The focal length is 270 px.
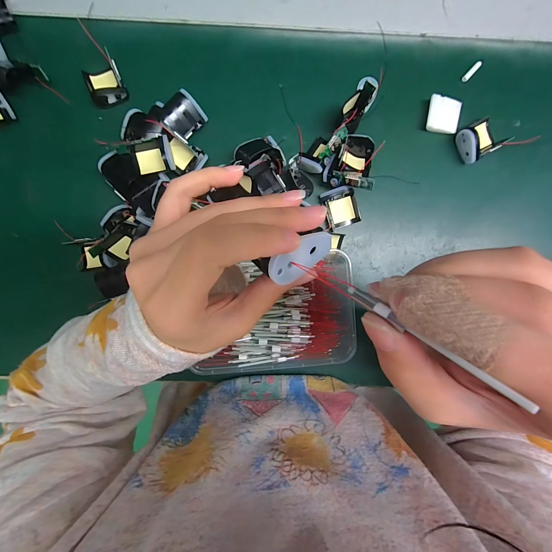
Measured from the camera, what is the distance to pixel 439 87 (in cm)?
29.2

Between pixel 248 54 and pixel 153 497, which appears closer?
pixel 153 497

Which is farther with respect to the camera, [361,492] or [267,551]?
[361,492]

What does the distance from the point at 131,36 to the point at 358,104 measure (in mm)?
251

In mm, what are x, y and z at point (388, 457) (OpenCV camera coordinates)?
(92, 148, 217)

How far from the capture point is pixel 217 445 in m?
0.220

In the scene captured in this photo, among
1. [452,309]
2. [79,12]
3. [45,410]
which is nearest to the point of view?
[452,309]

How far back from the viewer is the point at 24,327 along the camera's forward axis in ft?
1.137

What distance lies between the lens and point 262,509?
0.183 metres

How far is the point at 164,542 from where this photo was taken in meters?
0.161

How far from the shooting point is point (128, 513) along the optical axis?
18.1cm

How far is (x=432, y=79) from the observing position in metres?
0.289

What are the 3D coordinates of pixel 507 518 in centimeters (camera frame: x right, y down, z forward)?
(15.0, 15.7, 17.3)

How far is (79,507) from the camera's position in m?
0.183

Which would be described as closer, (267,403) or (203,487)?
(203,487)

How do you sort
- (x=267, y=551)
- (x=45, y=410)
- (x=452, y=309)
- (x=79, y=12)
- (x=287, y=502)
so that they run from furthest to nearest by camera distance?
(x=79, y=12) → (x=45, y=410) → (x=287, y=502) → (x=267, y=551) → (x=452, y=309)

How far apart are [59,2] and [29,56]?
6.4cm

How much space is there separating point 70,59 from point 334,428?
0.461 m

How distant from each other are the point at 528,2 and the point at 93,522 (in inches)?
23.28

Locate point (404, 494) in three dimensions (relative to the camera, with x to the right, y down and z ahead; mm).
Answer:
(93, 158, 193)

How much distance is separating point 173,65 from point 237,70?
70mm

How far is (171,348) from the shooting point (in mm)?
146

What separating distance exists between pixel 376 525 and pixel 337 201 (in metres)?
0.276
